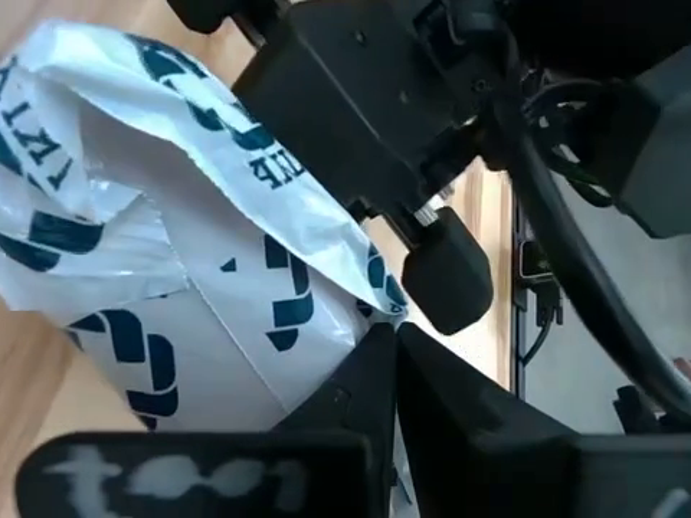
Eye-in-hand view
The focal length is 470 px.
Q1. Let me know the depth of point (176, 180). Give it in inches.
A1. 3 inches.

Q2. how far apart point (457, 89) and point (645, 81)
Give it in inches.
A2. 2 inches.

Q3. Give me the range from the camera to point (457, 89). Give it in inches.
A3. 6 inches.

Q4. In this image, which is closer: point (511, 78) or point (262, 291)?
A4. Point (262, 291).

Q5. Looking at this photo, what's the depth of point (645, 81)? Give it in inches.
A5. 4 inches.

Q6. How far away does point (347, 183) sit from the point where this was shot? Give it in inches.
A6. 5 inches.

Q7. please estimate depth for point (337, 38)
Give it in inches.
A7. 5 inches.

